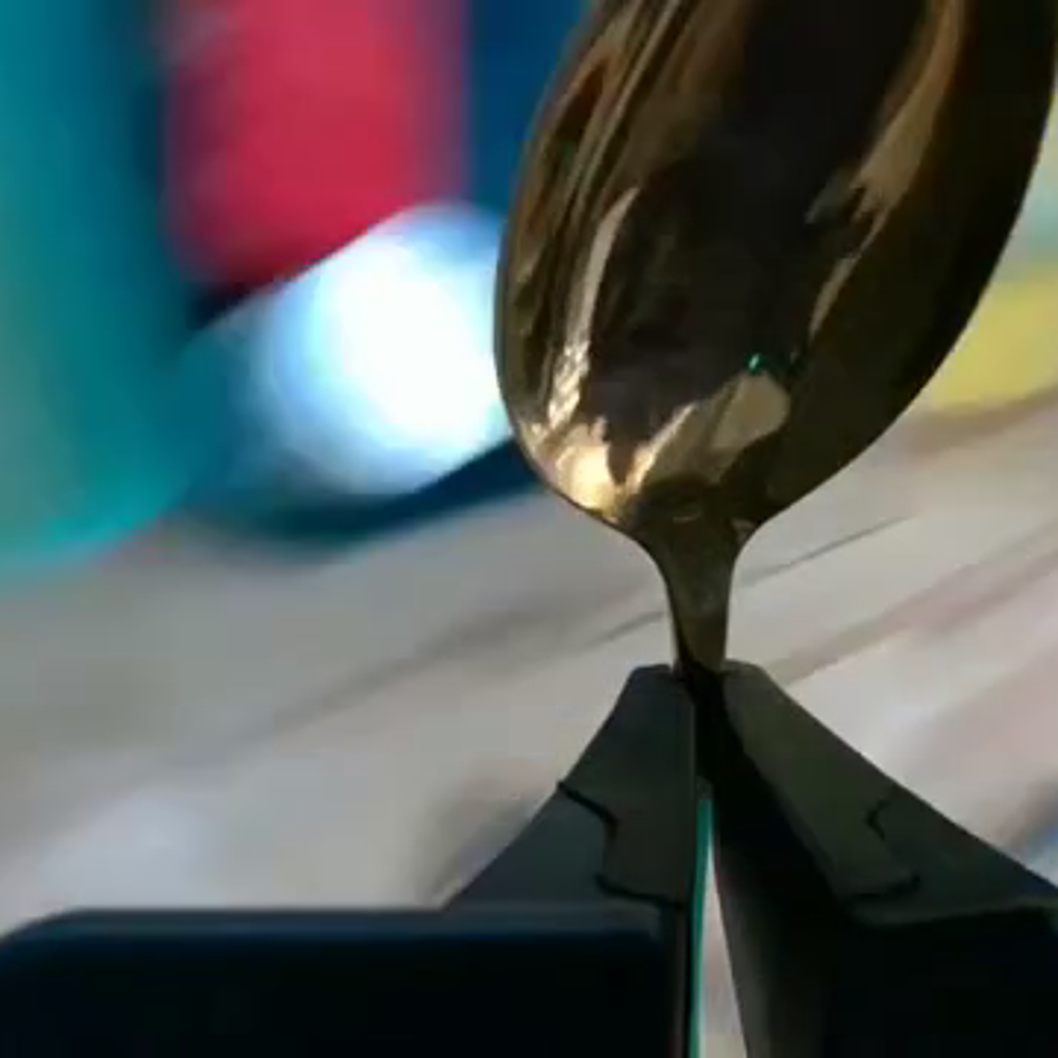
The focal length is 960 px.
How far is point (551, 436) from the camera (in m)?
0.104
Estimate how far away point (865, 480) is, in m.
0.405
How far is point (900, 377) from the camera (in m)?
0.107
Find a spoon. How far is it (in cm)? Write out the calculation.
Pixel: (783, 157)
Edges: (527, 168), (932, 371)
Apparent span = √((932 - 527)² + (371 - 168)²) = 453 px
Actual span ≈ 4.9 cm
Distance from the camera = focal length × actual span / apparent span = 960 × 4.9 / 453 = 10.4 cm
